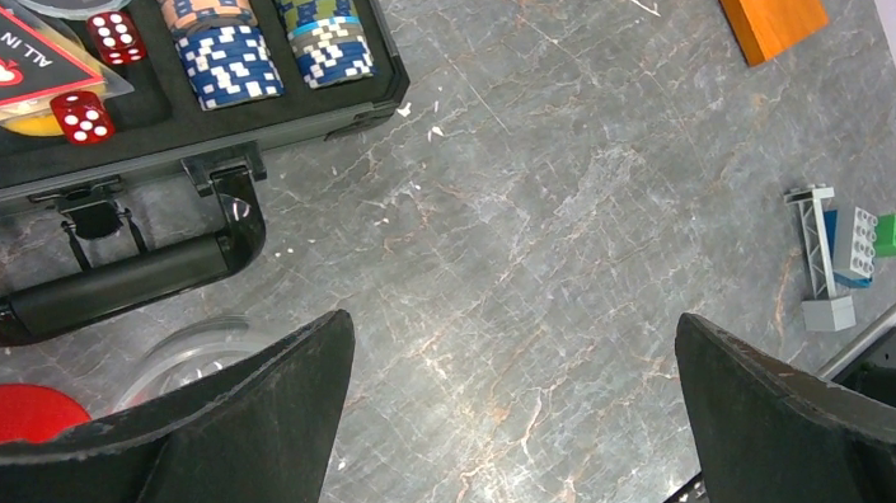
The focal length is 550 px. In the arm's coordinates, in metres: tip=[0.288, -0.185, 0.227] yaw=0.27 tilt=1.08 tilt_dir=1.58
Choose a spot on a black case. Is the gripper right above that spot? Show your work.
Black case: at (48, 173)
Going straight down, the gripper lands at: (366, 330)
Offset right in the picture ≈ -0.147 m
Offset up in the picture ≈ 0.068 m
Picture right, in the arm's axes = (cos(yaw), sin(yaw)) = (cos(0.27), sin(0.27)) = (0.964, 0.267)
Picture up, in the arm's axes = (-sin(yaw), cos(yaw)) = (-0.267, 0.964)
Move = offset right × picture right + offset up × picture up = -0.147 × (0.964, 0.267) + 0.068 × (-0.267, 0.964) = (-0.160, 0.026) m
Target = tip + move = (0.288, -0.185) + (-0.160, 0.026) = (0.128, -0.159) m
Length of the move = √((-0.160)² + 0.026²) = 0.162 m
Lined up (within 0.02 m)? 0.162 ≥ 0.02, so no
